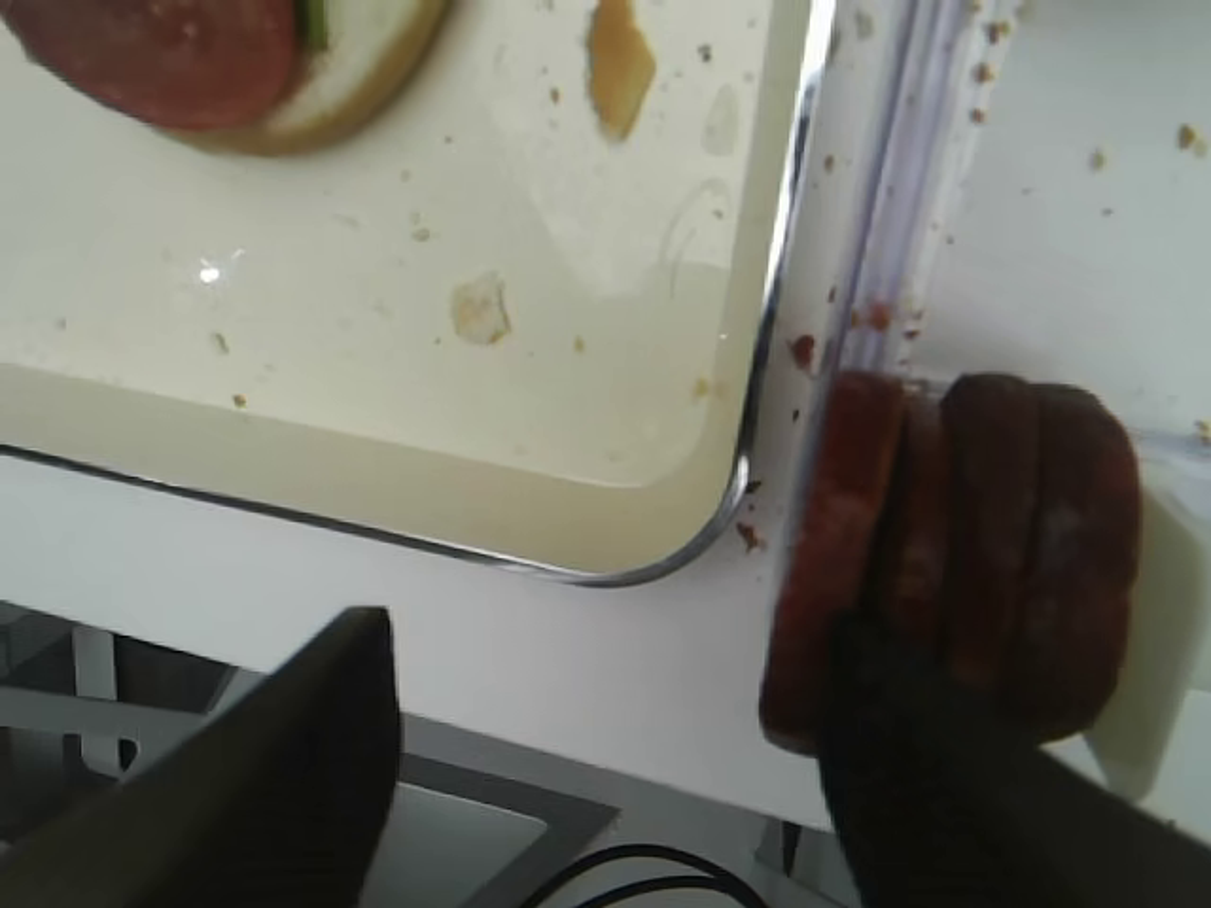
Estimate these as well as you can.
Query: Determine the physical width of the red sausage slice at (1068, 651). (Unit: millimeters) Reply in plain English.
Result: The real width of the red sausage slice at (1068, 651) is roughly 13 millimetres.
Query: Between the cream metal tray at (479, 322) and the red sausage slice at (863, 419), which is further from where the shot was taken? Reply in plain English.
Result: Of the red sausage slice at (863, 419) and the cream metal tray at (479, 322), the more distant from the viewpoint is the cream metal tray.
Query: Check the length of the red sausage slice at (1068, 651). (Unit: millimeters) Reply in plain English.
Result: Measured along its longest side, the red sausage slice at (1068, 651) is about 47 millimetres.
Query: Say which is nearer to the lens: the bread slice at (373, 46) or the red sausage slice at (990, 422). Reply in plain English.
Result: Of the two, the bread slice at (373, 46) and the red sausage slice at (990, 422), the one nearest the camera is the red sausage slice.
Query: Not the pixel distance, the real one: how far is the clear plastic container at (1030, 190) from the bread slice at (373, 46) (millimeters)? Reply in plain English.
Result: From the clear plastic container at (1030, 190) to the bread slice at (373, 46) it is 115 millimetres.
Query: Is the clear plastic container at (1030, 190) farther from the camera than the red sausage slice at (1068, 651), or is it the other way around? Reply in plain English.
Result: Of the clear plastic container at (1030, 190) and the red sausage slice at (1068, 651), the one sitting further away is the clear plastic container.
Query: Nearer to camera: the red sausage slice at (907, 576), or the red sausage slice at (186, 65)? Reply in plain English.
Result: Of the red sausage slice at (907, 576) and the red sausage slice at (186, 65), the one in front from the camera's view is the red sausage slice at (907, 576).
